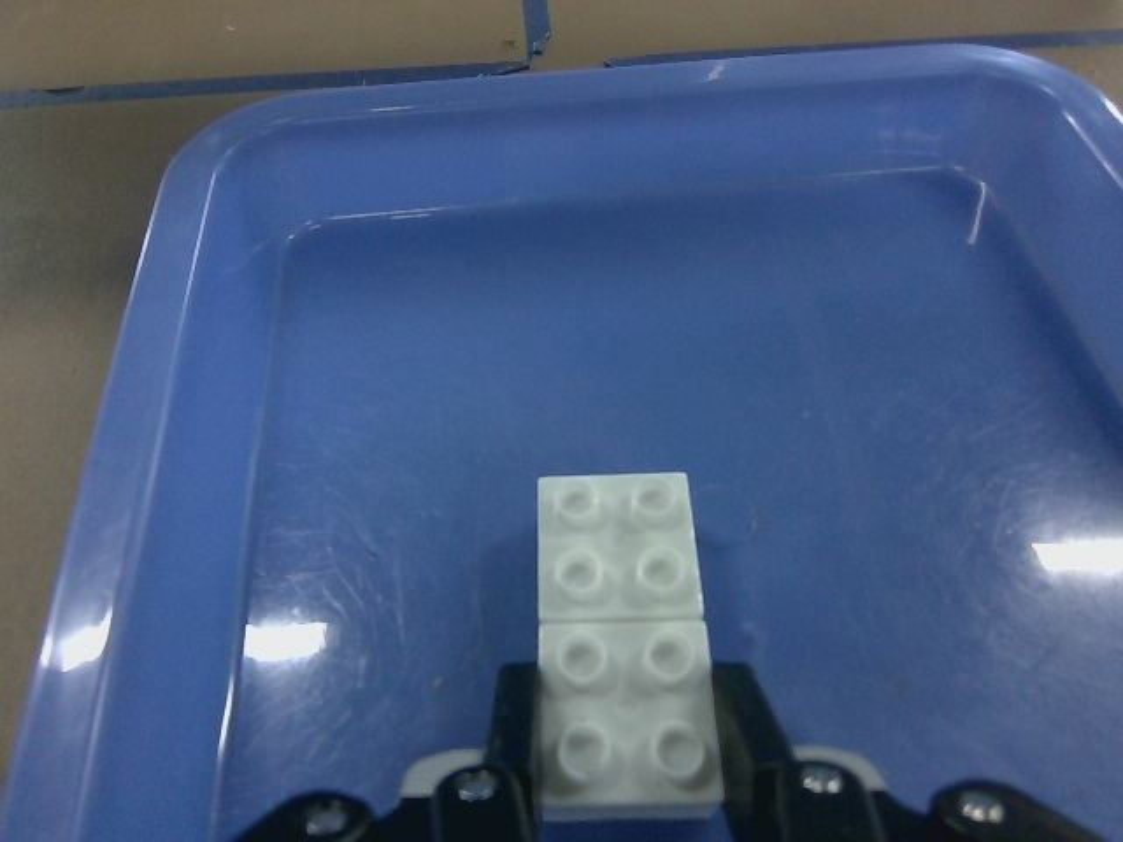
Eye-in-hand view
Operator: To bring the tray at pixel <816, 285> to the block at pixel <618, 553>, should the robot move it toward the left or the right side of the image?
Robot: Left.
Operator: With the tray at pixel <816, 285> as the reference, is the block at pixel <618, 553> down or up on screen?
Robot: Down.
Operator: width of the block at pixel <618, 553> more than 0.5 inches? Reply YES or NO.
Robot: YES.
